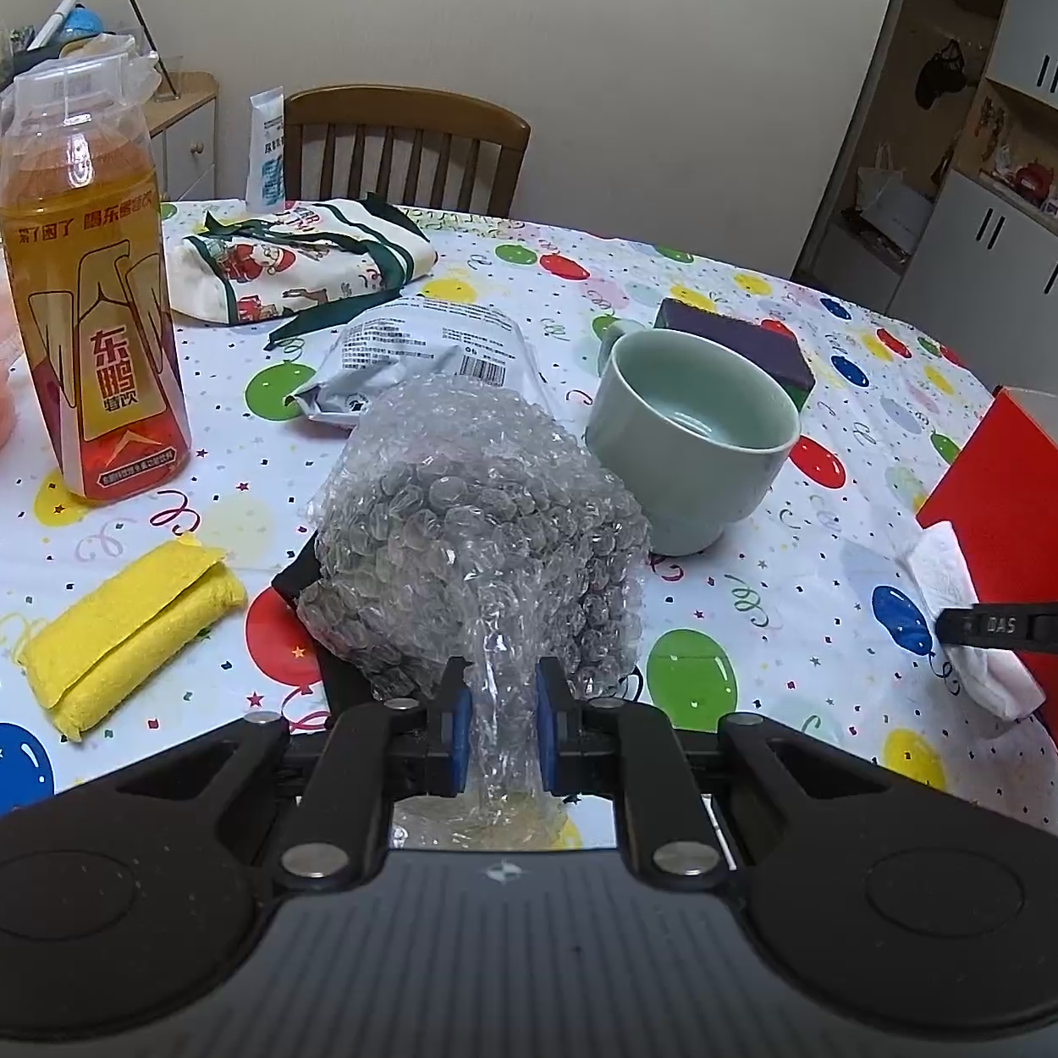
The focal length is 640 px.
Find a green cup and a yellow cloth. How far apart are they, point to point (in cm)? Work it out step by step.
Green cup: at (691, 437), depth ≈ 21.7 cm
Yellow cloth: at (128, 627), depth ≈ 18.1 cm
Gap in the image plane ≈ 20.0 cm
Depth gap = 21.7 - 18.1 = 3.6 cm
Distance = sqrt(gap in the image plane^2 + depth gap^2) = sqrt(20.0^2 + 3.6^2) = 20.3 cm
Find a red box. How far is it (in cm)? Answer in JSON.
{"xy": [1033, 551], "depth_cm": 25.2}
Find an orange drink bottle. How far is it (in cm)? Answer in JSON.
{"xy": [90, 297], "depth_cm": 17.4}
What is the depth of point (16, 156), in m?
0.136
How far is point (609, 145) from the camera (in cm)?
103.3
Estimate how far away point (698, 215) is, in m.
1.157
